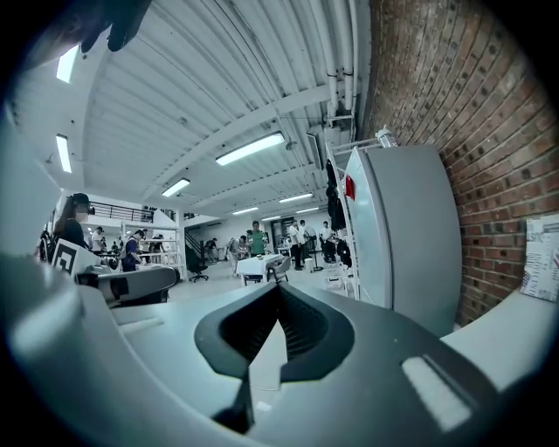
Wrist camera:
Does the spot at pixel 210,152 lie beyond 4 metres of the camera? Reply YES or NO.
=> NO
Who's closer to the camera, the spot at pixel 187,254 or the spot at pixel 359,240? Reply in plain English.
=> Of the two, the spot at pixel 187,254 and the spot at pixel 359,240, the one nearest the camera is the spot at pixel 359,240.
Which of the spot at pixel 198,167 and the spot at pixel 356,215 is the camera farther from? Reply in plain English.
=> Measured from the camera, the farther of the spot at pixel 198,167 and the spot at pixel 356,215 is the spot at pixel 198,167.
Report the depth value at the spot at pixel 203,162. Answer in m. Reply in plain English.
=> Seen from the camera, the spot at pixel 203,162 lies at a depth of 2.46 metres.
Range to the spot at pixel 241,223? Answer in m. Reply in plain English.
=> From where the picture was taken, the spot at pixel 241,223 is about 4.16 metres away.
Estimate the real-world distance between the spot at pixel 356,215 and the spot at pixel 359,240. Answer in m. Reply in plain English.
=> Going straight from the spot at pixel 356,215 to the spot at pixel 359,240 covers 0.19 metres.
